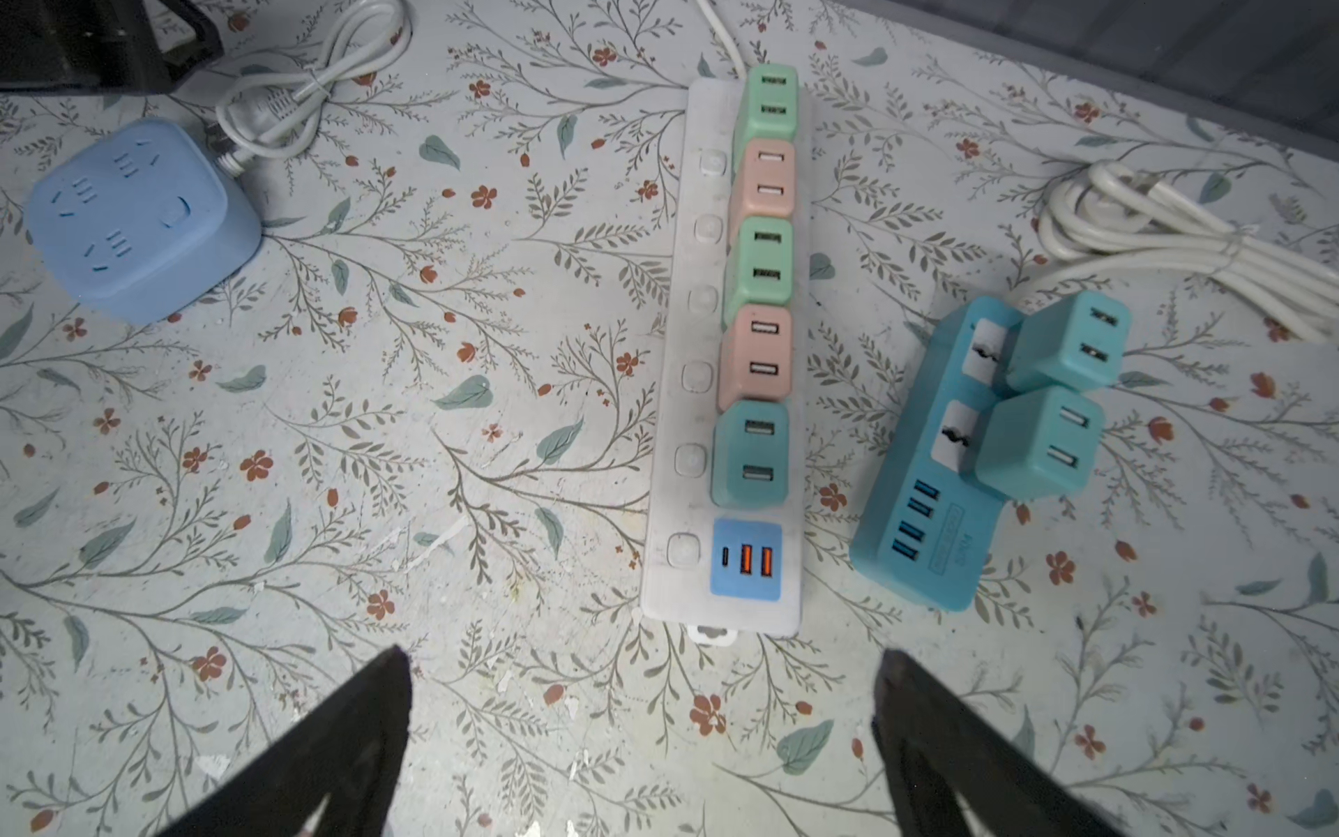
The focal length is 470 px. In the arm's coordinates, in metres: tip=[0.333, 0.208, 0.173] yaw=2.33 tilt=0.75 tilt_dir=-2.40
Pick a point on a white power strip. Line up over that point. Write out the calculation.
White power strip: at (676, 597)
Where the gripper would land: (636, 605)
Error right in the image ~ 0.020 m
Error up in the image ~ 0.003 m
Image right, in the arm's axes = (cos(yaw), sin(yaw)) = (cos(2.33), sin(2.33)) = (-0.688, 0.725)
Image up, in the arm's axes = (-sin(yaw), cos(yaw)) = (-0.725, -0.688)
Move = error right * image right + error up * image up = 0.020 * (-0.688, 0.725) + 0.003 * (-0.725, -0.688) = (-0.016, 0.012) m
Target = tip + move = (0.333, 0.208) + (-0.016, 0.012) = (0.317, 0.220) m
Length of the move = sqrt((-0.016)**2 + 0.012**2) = 0.02000 m
Lined up before moving (within 0.02 m)? 0.02000 >= 0.02, so no
